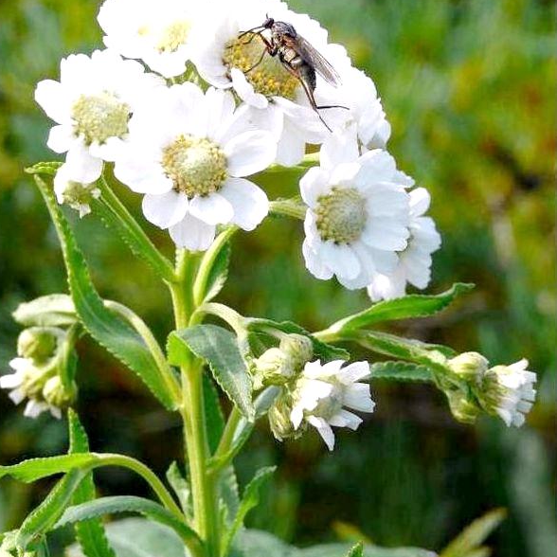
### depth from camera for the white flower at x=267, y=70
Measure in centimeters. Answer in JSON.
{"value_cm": 14.7}

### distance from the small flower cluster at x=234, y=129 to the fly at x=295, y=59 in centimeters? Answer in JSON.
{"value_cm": 0.8}

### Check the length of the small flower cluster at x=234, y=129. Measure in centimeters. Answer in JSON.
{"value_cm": 3.4}

